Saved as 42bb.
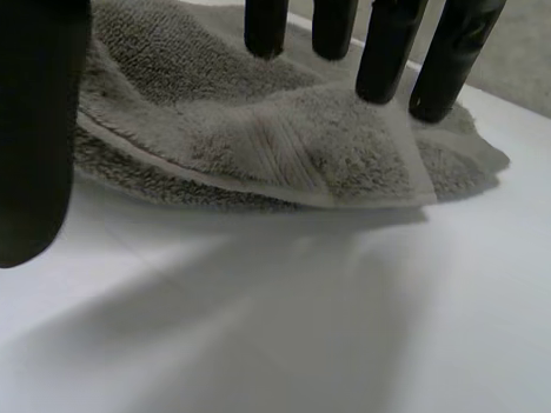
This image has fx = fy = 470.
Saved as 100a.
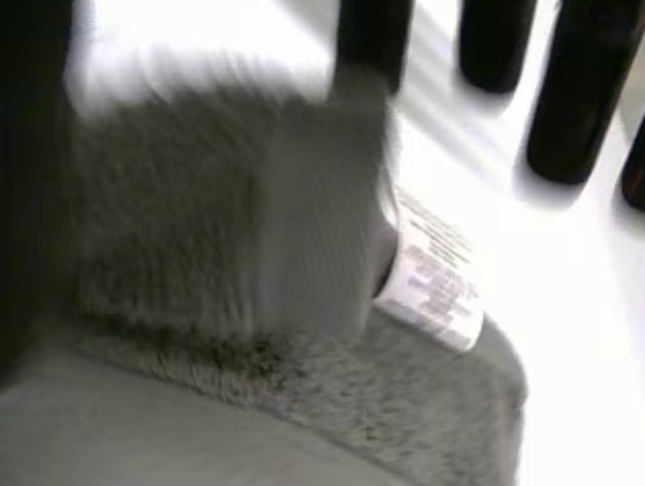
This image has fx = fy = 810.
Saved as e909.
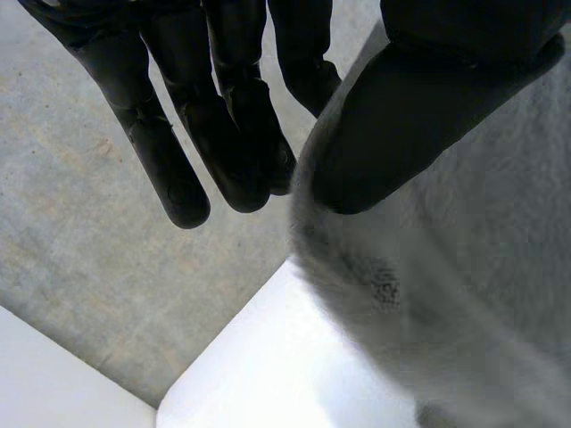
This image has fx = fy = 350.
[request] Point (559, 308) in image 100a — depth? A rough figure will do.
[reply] 426 millimeters, roughly.
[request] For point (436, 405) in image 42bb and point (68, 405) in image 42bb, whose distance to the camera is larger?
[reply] Point (436, 405) in image 42bb is more distant.
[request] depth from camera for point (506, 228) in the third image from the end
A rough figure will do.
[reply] Approximately 263 millimeters.
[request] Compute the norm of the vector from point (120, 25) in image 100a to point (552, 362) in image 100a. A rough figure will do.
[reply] Around 256 millimeters, point to point.
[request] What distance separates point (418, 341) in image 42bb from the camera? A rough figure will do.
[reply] The depth is 173 millimeters.
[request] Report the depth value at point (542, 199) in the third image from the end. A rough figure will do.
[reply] Point (542, 199) in the third image from the end sits about 318 millimeters away.
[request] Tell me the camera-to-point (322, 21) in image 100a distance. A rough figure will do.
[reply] Looks like 320 millimeters.
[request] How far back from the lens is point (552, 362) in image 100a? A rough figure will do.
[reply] Somewhere near 383 millimeters.
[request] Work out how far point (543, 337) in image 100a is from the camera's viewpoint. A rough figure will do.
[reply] 390 millimeters.
